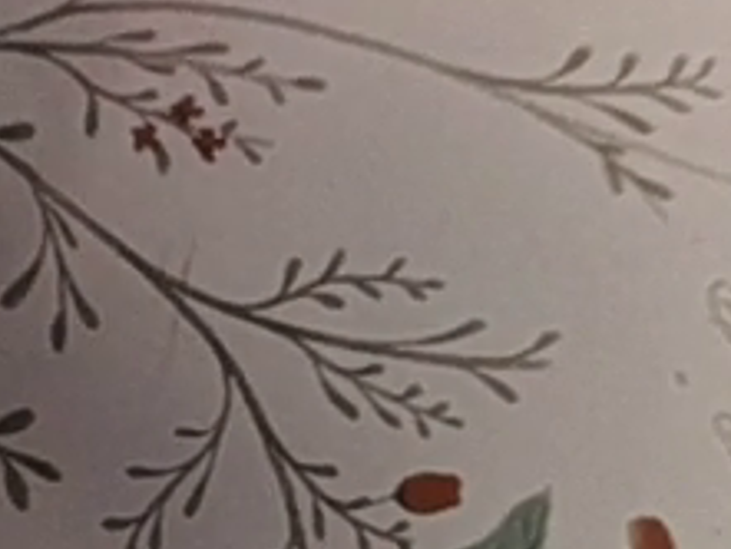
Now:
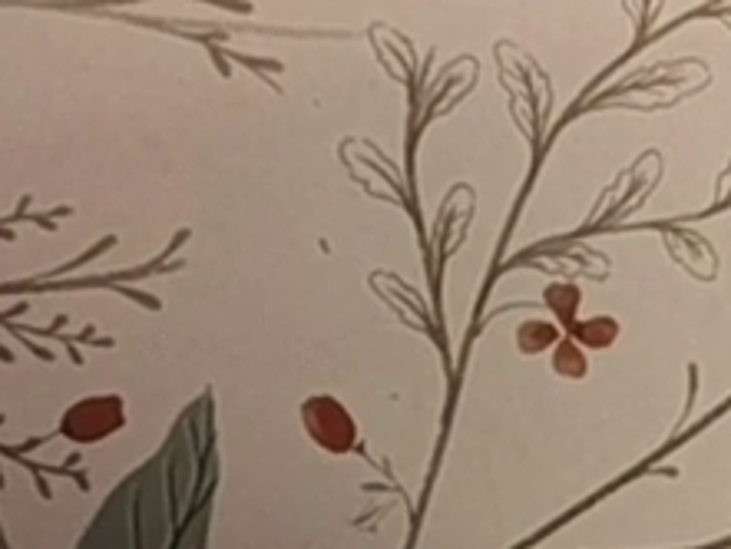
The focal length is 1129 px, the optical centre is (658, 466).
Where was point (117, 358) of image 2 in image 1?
[464, 440]
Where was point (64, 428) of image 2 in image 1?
[398, 495]
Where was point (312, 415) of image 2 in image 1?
[638, 532]
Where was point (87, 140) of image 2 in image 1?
[471, 220]
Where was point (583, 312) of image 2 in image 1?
out of view
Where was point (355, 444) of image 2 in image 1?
out of view
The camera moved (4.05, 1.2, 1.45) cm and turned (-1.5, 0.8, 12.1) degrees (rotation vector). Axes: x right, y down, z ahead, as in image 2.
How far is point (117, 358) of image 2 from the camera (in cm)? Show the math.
Same point in image 1: (464, 440)
Lens distortion: too large to triangulate
Estimated depth: about 13.1 cm
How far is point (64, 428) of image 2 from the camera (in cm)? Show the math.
Same point in image 1: (398, 495)
Lens distortion: too large to triangulate
Estimated depth: about 12.9 cm
